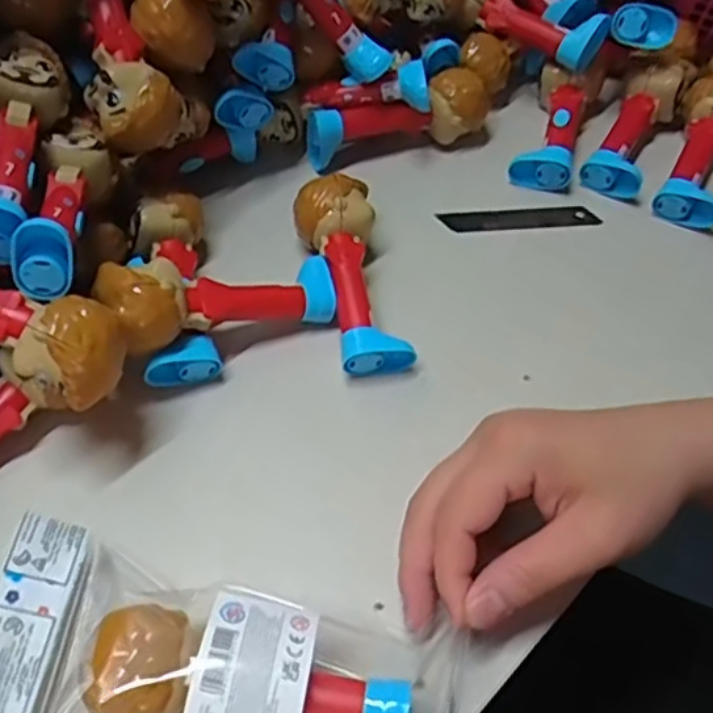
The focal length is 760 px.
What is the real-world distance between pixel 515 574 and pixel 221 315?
188mm

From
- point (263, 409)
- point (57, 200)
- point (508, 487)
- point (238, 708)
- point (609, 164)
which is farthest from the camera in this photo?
point (609, 164)

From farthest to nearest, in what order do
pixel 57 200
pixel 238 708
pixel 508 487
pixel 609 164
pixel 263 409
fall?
pixel 609 164 > pixel 263 409 > pixel 57 200 > pixel 508 487 > pixel 238 708

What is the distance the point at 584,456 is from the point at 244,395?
6.97 inches

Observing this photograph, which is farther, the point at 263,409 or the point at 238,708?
the point at 263,409

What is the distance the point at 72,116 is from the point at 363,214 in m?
0.165

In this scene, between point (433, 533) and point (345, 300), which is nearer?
point (433, 533)

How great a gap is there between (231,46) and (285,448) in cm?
24.4

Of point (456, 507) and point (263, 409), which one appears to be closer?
point (456, 507)

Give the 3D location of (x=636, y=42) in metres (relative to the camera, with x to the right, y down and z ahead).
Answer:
(0.186, -0.209, 0.508)

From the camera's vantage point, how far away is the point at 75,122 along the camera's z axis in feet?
1.283

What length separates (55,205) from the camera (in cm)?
35.4

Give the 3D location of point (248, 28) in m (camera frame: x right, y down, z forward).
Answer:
(-0.064, -0.195, 0.443)

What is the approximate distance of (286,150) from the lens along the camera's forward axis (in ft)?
1.628

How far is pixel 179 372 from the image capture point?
1.255ft

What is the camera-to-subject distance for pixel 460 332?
0.499m

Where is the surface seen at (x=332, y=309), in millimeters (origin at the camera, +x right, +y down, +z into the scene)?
(-13, -26, 412)

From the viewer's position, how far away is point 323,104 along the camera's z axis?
1.593 feet

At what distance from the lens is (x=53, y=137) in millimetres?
374

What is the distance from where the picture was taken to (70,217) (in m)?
0.352

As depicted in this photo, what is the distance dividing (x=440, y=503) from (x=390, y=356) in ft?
0.326

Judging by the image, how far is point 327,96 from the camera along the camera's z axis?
1.595 ft

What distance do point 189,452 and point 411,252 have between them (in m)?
0.194
